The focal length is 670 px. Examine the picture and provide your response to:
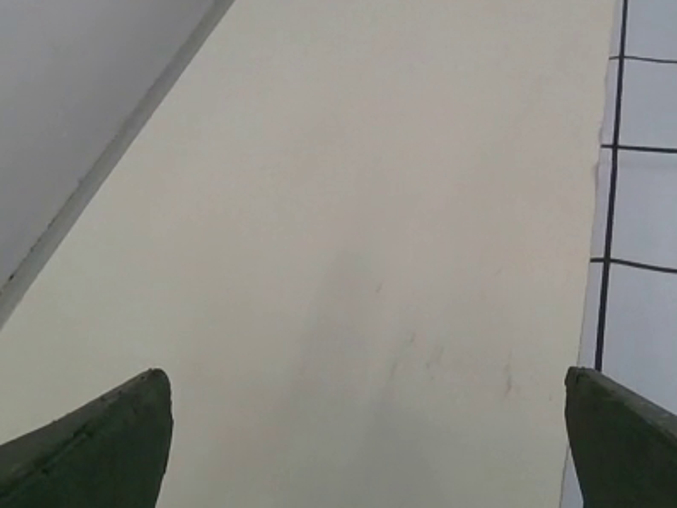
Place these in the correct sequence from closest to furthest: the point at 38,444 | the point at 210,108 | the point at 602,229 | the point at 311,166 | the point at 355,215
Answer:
the point at 38,444 < the point at 602,229 < the point at 355,215 < the point at 311,166 < the point at 210,108

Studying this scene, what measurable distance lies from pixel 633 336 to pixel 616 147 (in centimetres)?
12.2

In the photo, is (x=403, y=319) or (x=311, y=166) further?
(x=311, y=166)

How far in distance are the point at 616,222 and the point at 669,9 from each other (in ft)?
0.645

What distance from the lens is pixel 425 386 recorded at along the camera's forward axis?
0.899 ft

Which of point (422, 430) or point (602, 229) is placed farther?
point (602, 229)

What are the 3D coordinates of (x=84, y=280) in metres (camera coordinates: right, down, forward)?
(-0.131, 0.014, 0.350)

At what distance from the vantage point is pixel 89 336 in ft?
1.061

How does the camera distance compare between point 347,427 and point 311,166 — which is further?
point 311,166

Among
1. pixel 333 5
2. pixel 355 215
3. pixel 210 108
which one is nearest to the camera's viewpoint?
pixel 355 215

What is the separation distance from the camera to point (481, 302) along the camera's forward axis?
29.7 cm

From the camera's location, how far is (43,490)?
0.301 feet

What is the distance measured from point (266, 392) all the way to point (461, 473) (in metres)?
0.090

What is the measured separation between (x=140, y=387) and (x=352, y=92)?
31.5cm

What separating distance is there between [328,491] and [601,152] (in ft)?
0.744

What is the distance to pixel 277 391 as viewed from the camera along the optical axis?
0.934 feet

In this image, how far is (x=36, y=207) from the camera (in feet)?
1.475

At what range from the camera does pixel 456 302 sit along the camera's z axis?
0.984 ft

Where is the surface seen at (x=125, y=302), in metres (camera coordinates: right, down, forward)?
(-0.105, 0.025, 0.335)

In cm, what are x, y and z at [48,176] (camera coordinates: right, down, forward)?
(-19.2, -5.1, 45.7)

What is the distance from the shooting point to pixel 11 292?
42.4 cm

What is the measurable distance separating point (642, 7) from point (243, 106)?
0.871ft

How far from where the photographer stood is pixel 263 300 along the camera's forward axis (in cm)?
32.0
